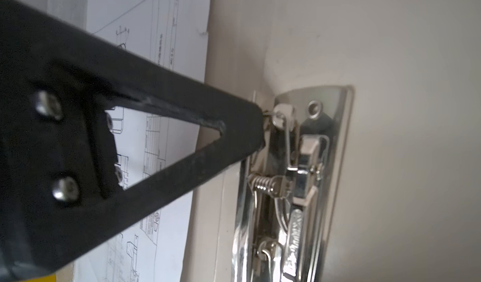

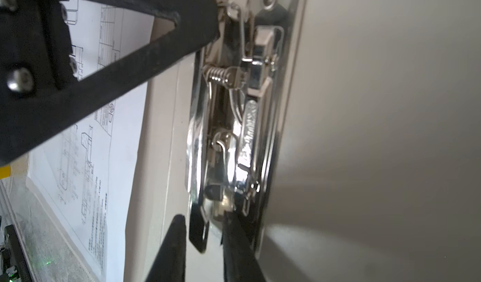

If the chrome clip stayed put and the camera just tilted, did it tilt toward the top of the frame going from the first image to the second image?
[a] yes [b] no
b
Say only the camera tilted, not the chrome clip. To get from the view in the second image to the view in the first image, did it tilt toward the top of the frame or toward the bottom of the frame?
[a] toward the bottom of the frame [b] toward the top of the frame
b
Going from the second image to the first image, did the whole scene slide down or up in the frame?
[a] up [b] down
b
